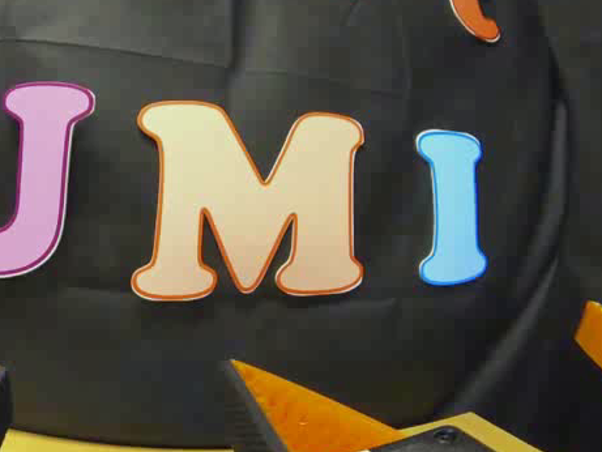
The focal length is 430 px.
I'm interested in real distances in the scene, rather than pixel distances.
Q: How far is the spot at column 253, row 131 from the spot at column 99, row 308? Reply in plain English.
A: The segment joining the spot at column 253, row 131 and the spot at column 99, row 308 has a length of 35.2 centimetres.
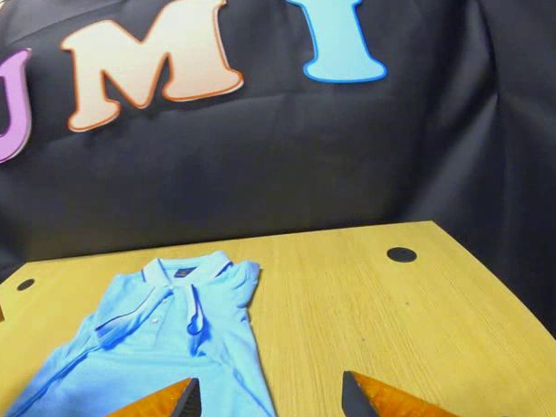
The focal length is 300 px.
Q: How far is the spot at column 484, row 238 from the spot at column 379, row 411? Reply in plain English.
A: The segment joining the spot at column 484, row 238 and the spot at column 379, row 411 has a length of 79.7 centimetres.
